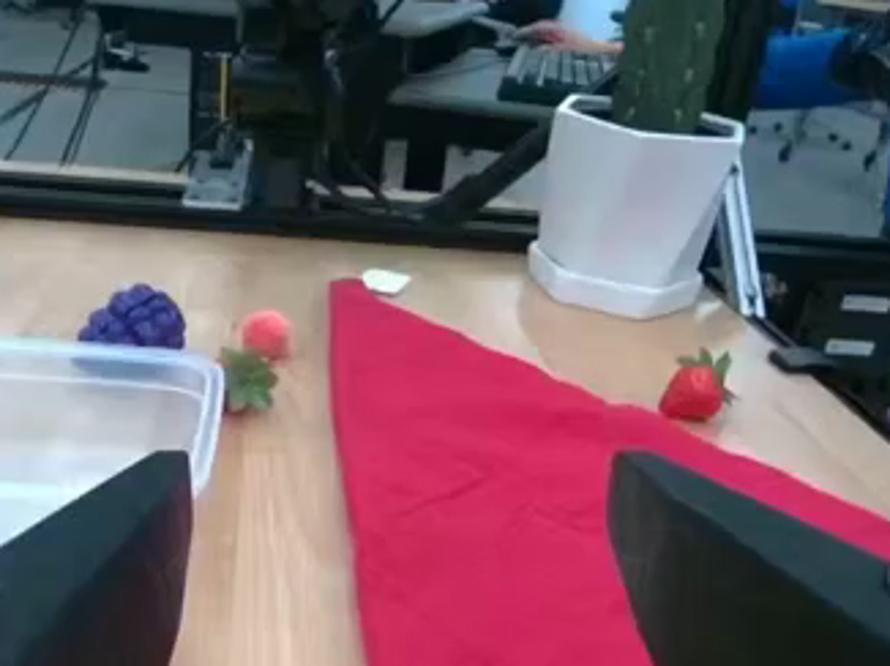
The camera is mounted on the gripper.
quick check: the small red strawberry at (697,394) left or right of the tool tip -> Right.
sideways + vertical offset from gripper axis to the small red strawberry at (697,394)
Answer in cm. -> Right: 20.2 cm, down: 14.4 cm.
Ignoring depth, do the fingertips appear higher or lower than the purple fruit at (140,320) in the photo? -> Lower.
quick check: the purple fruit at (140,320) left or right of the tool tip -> Left.
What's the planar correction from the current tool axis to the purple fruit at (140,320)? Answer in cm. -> Left: 11.2 cm, down: 9.6 cm.
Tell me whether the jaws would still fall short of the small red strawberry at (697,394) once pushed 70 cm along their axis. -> No.
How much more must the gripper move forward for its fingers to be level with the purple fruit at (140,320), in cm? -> 35.7 cm.
